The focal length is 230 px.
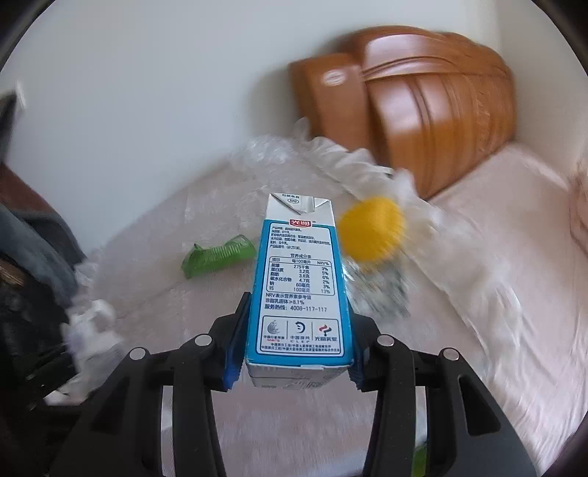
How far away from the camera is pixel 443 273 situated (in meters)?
0.218

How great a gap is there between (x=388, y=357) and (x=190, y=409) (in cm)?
6.6

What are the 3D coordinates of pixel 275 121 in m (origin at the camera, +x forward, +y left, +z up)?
(0.500, 0.044, 0.295)

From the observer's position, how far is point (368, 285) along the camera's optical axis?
0.241 m

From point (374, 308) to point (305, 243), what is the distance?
151 mm

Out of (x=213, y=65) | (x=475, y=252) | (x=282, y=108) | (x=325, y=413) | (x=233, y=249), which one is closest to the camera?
(x=325, y=413)

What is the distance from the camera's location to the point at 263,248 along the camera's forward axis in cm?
10.7

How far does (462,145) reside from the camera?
593 millimetres

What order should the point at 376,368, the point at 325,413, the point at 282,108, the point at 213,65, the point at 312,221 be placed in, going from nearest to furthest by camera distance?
the point at 376,368 → the point at 312,221 → the point at 325,413 → the point at 213,65 → the point at 282,108

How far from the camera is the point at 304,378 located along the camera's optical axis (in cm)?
8.2

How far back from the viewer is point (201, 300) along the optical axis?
0.282 metres

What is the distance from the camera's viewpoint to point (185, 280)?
1.017ft

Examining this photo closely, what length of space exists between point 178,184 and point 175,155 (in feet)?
0.254

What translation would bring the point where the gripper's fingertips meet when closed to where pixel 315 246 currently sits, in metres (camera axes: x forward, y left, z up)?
(-0.016, -0.010, 0.034)

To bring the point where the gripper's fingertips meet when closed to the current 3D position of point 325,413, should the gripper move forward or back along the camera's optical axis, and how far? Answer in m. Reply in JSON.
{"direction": "forward", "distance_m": 0.037}

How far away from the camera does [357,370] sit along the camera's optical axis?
0.231 ft

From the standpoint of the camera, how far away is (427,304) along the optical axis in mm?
209

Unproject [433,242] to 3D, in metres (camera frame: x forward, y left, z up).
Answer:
(0.241, -0.171, -0.001)

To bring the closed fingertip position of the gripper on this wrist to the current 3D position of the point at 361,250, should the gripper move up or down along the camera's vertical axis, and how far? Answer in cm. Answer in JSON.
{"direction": "up", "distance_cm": 2.6}

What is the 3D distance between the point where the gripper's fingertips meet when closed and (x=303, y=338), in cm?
5.2

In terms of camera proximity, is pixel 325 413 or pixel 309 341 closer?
pixel 309 341

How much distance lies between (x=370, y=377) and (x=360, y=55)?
22.71 inches

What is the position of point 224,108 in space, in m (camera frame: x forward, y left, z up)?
(0.432, 0.156, 0.300)

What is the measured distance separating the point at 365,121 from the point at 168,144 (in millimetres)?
460

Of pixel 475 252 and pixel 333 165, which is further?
pixel 333 165

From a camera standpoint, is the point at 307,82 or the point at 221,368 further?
the point at 307,82

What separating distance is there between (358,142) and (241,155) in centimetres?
27.2
